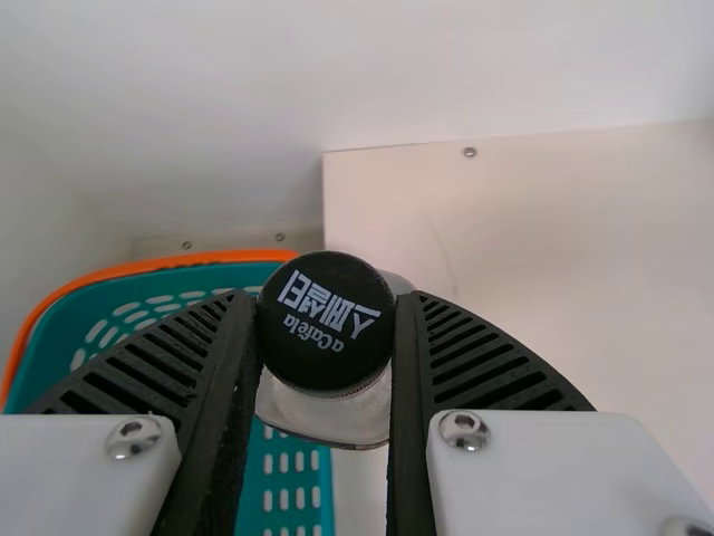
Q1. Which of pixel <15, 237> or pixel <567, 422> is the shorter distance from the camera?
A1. pixel <567, 422>

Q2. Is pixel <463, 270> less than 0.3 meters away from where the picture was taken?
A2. no

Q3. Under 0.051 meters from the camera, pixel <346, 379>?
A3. no

